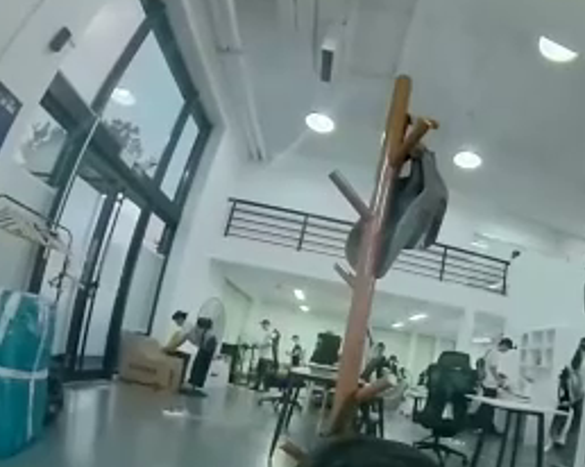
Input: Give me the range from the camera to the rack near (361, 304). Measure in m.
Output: 0.495
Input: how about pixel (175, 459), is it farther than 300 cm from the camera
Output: no
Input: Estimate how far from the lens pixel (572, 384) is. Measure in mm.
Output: 3070
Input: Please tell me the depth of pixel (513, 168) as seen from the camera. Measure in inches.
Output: 215.8
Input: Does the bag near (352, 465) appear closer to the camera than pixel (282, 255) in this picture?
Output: yes
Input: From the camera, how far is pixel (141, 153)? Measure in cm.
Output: 472.1
